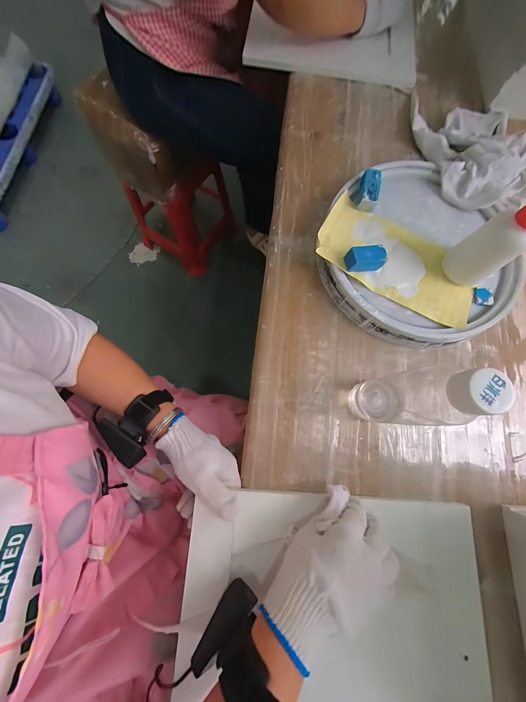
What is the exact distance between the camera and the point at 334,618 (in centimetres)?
22.0

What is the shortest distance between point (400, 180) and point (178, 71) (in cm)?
56.9

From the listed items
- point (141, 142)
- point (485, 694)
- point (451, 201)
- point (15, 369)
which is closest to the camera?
point (15, 369)

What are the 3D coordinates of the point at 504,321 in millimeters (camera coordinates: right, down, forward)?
(363, -44, 377)

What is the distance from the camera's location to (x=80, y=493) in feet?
0.77

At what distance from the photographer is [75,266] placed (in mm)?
1478

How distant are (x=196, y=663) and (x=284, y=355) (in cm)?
32.5

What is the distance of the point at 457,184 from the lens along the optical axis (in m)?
0.40

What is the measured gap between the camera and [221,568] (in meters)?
0.29

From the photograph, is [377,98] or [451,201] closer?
[451,201]

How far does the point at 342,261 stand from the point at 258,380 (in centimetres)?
21.1

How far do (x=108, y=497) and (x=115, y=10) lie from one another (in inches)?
32.31

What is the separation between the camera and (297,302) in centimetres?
37.9

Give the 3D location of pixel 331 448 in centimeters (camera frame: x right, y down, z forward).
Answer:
(9.1, 12.9, 33.5)

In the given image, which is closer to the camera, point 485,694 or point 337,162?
point 485,694

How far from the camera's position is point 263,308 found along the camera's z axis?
37.9 centimetres

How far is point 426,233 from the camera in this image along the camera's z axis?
39.0 cm

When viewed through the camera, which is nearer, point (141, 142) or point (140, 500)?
point (140, 500)

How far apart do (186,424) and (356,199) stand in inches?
16.45

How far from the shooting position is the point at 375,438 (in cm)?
33.5

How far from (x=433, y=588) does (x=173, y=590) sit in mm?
332

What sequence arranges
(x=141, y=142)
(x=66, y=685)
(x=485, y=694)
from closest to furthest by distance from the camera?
1. (x=485, y=694)
2. (x=66, y=685)
3. (x=141, y=142)

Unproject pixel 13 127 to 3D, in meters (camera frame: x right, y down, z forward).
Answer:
(-1.191, -1.064, 1.201)
